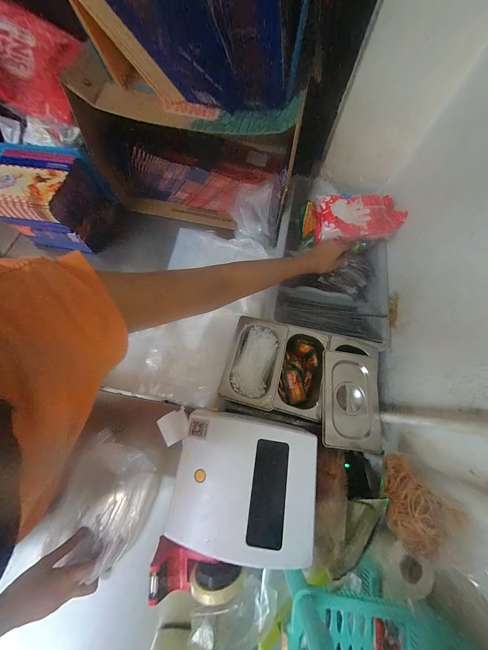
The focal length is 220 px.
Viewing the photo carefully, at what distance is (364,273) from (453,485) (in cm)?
43.1

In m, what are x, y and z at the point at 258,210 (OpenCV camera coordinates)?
(0.040, -0.306, 0.577)

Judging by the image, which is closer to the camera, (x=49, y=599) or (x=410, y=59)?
(x=49, y=599)

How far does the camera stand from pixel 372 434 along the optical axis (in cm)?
40.6

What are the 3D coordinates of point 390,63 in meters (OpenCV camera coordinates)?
(0.305, -0.547, 0.450)

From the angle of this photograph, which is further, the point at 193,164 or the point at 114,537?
the point at 193,164

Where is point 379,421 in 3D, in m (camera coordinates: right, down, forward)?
(0.264, 0.189, 0.421)

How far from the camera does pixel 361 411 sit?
417 mm

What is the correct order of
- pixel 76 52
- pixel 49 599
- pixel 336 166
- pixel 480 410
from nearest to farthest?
pixel 480 410 → pixel 49 599 → pixel 76 52 → pixel 336 166

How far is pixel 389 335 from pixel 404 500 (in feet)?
0.993

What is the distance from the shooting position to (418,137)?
540 mm

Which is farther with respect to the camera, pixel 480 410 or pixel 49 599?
pixel 49 599

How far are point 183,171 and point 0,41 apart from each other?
39.0 cm

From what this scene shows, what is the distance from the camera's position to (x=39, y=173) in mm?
483

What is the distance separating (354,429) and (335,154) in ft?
2.402

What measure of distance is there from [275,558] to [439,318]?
0.465m

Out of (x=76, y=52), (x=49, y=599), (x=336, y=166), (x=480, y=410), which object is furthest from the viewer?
(x=336, y=166)

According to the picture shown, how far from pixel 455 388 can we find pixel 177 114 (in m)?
0.729

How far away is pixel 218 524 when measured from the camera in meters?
0.301

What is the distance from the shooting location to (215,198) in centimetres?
64.8

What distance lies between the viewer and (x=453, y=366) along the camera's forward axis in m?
0.346

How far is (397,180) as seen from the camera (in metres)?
0.627

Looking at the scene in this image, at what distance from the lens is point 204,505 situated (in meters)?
0.310
